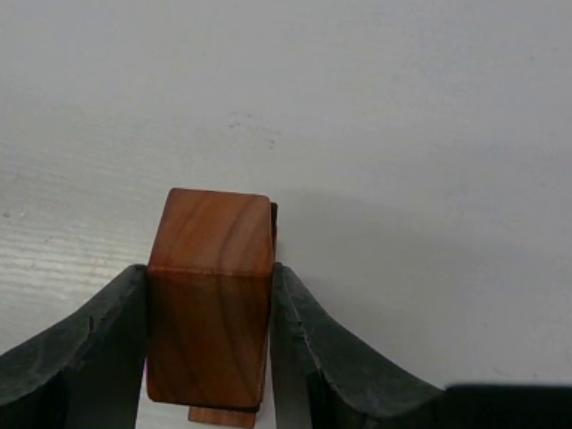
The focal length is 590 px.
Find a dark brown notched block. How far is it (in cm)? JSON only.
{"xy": [212, 252], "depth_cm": 14.3}
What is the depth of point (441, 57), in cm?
31.5
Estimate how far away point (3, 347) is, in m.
0.28
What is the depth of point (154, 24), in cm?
32.5
